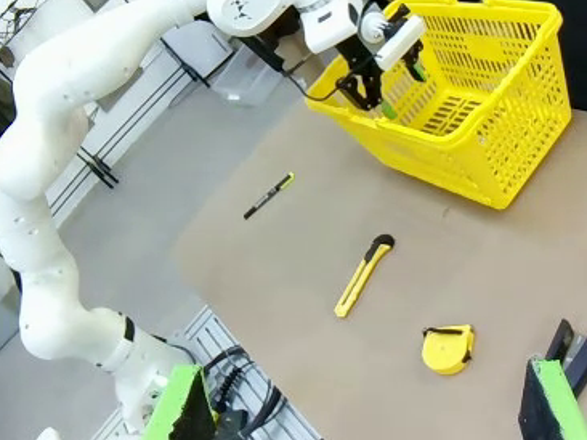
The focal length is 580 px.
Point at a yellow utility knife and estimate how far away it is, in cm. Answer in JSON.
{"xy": [379, 248], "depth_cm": 86.8}
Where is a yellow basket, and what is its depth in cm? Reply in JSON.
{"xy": [475, 127], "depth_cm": 65.0}
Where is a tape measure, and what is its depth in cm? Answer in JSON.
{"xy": [446, 344], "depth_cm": 68.2}
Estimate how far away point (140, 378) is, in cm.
105.3
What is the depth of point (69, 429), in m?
2.528
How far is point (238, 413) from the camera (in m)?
1.001
